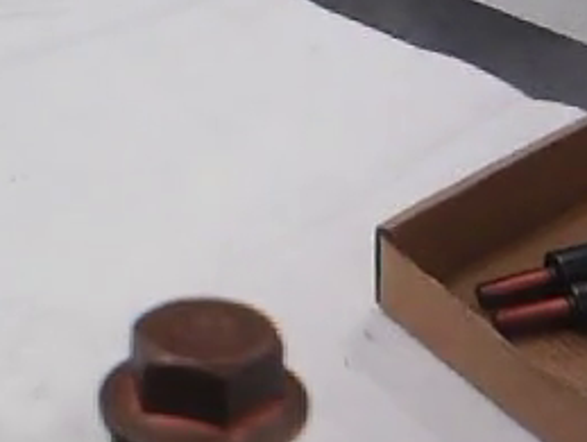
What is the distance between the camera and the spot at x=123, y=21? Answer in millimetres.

637 mm

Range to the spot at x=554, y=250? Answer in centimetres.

44.1 cm

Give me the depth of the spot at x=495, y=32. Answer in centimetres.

61.4 cm

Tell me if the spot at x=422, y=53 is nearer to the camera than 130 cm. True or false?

True

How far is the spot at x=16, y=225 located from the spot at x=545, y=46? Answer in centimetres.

29.3 cm

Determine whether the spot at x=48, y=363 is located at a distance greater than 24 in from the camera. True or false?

False

